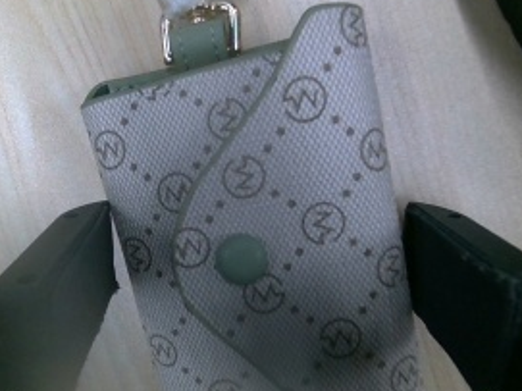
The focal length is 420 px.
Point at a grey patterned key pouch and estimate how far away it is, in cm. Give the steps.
Location: (264, 251)
Edge pixels: (126, 263), (397, 214)
Apparent size = sqrt((397 - 126)^2 + (263 - 214)^2) = 275 px
Physical size: about 6.0 cm
Depth = focal length * physical size / apparent size = 420 * 6.0 / 275 = 9.2 cm
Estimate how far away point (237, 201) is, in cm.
8.3
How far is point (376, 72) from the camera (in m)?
0.100
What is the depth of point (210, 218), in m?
0.084
